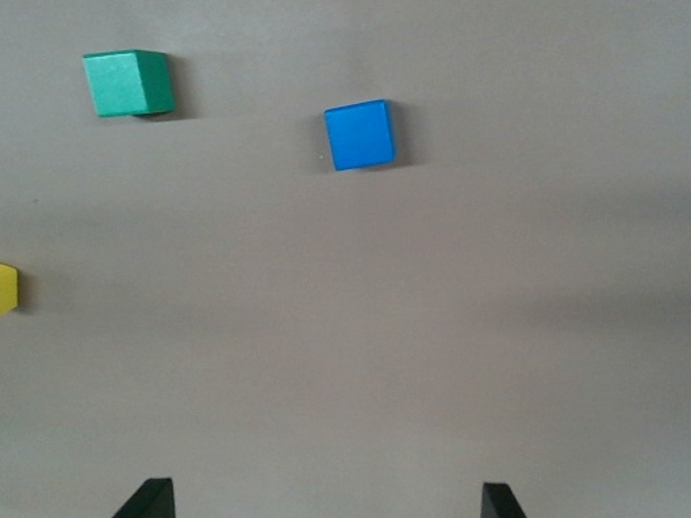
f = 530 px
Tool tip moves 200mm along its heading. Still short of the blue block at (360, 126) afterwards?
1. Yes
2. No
1. Yes
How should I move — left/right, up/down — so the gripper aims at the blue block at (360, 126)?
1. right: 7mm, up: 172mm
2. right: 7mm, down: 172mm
1. right: 7mm, up: 172mm
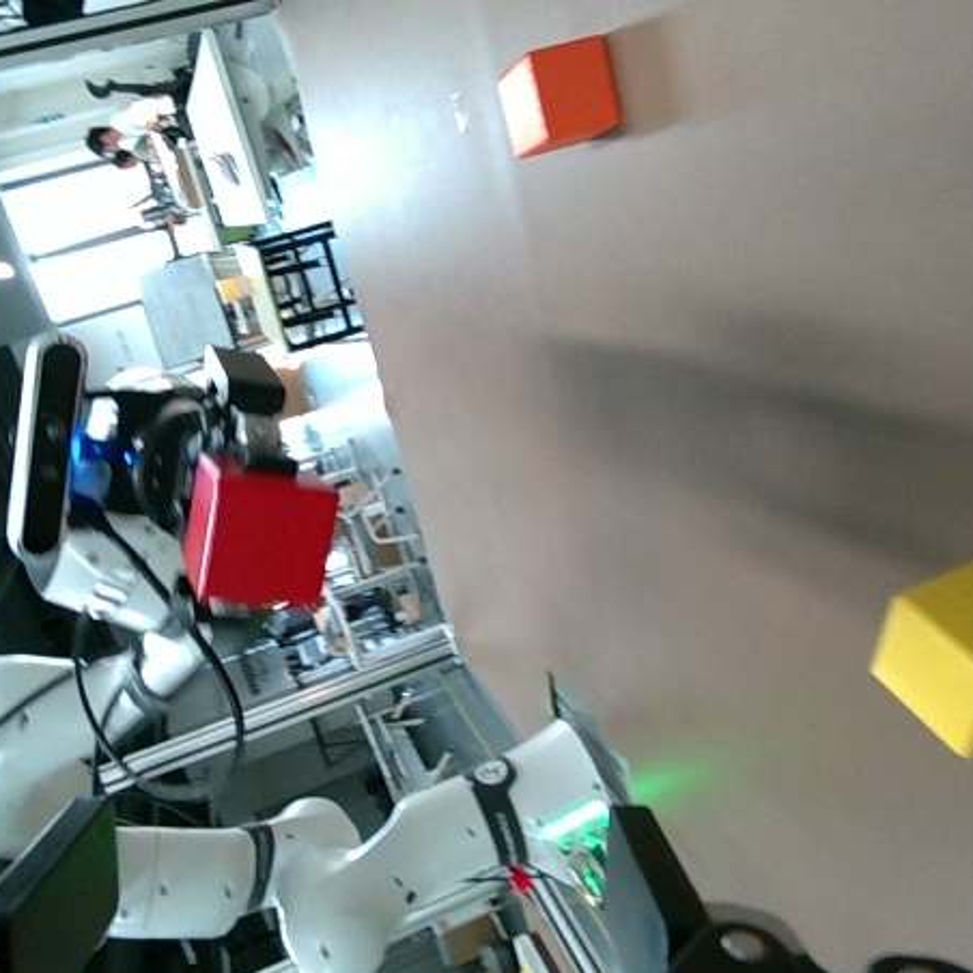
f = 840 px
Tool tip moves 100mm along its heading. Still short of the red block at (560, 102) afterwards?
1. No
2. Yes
2. Yes
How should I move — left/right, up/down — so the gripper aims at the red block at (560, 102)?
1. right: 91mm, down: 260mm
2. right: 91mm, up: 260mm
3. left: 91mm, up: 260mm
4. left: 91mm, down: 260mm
2. right: 91mm, up: 260mm
